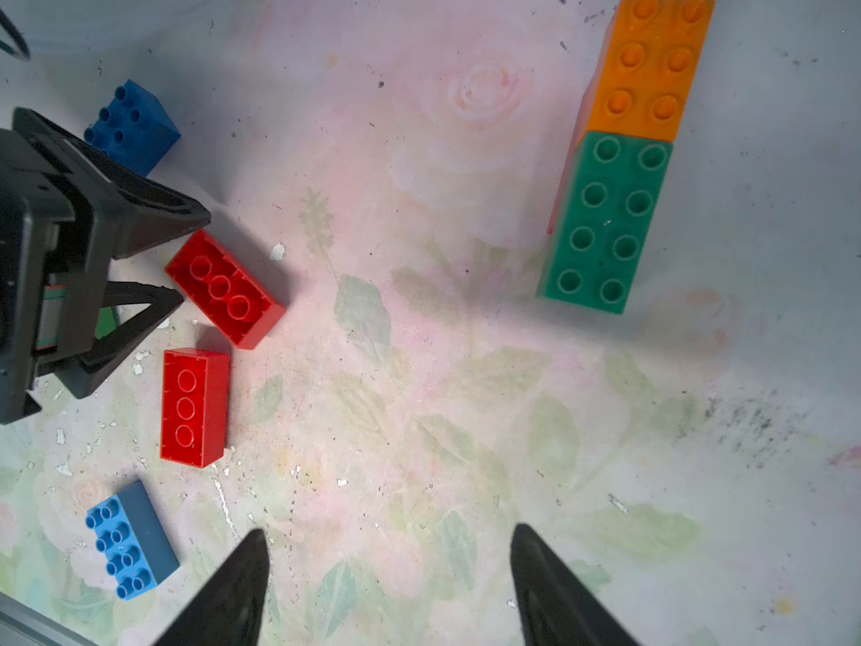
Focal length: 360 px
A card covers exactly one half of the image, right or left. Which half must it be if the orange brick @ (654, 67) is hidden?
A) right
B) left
A
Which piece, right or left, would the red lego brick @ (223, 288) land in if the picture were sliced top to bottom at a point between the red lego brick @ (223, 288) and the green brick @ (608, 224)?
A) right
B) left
B
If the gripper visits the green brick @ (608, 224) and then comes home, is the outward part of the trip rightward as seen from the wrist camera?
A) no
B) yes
B
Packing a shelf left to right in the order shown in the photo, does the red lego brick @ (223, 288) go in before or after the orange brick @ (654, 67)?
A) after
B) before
B
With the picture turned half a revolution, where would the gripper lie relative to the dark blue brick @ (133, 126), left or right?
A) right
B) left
B
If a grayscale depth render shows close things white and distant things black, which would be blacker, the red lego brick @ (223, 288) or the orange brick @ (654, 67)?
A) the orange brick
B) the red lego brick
B
